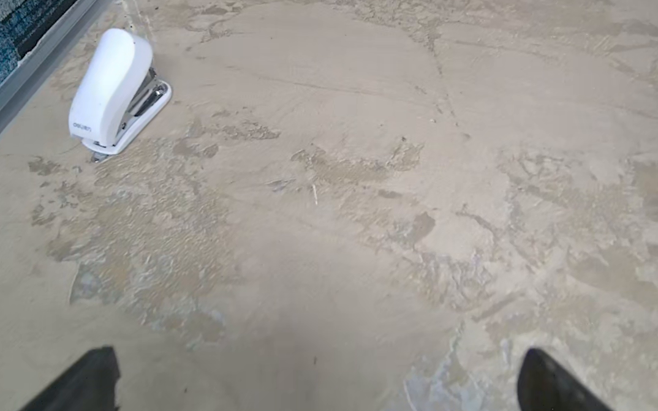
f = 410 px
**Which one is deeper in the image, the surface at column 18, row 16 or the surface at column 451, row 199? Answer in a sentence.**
Between the surface at column 451, row 199 and the surface at column 18, row 16, the object deeper in the scene is the surface at column 18, row 16.

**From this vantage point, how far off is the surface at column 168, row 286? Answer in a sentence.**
The surface at column 168, row 286 is at a depth of 188 mm.

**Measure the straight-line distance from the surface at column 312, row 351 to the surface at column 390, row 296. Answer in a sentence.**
Taking depth into account, the surface at column 312, row 351 and the surface at column 390, row 296 are 40 mm apart.

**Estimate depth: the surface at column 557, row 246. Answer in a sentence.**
From the lens, the surface at column 557, row 246 is about 209 mm away.

